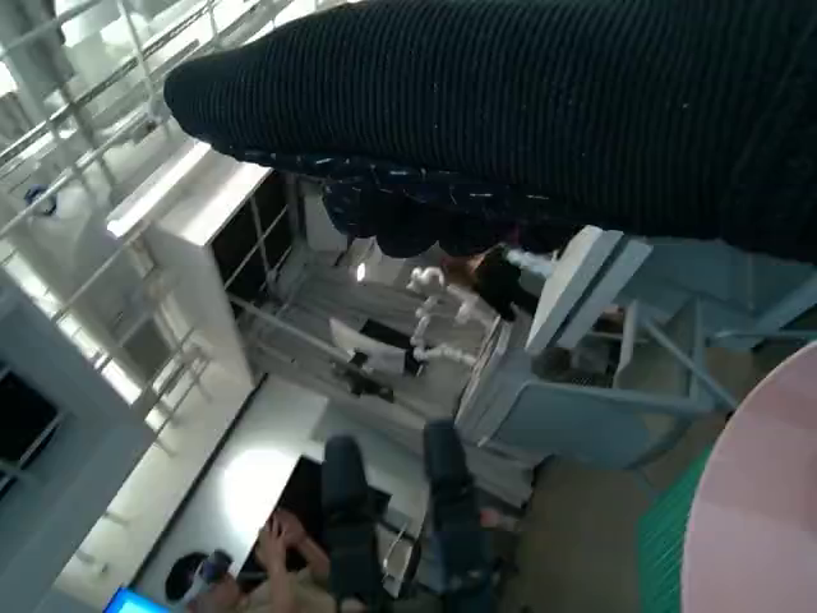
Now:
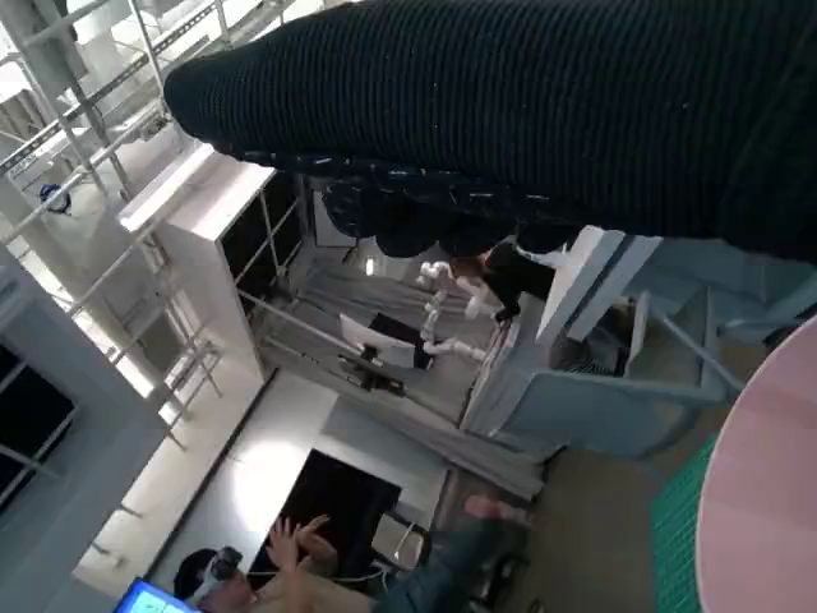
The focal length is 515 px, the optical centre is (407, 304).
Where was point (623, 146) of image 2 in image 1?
on the gripper
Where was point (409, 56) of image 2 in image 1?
moved
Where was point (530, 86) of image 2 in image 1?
on the gripper
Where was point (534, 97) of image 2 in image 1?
on the gripper
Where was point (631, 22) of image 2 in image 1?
on the gripper
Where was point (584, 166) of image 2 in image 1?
on the gripper
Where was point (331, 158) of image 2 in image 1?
on the gripper
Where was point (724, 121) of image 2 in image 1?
on the gripper
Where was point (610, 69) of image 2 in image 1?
on the gripper
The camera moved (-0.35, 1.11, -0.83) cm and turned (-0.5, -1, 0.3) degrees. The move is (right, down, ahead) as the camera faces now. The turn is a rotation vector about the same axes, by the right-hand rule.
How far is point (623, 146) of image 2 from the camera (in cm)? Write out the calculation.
Match in image 1: it moves with the camera, so can't triangulate
Depth ≈ 6.0 cm
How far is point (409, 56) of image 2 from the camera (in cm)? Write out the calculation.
Match in image 1: it moved, so can't triangulate
Depth ≈ 6.7 cm
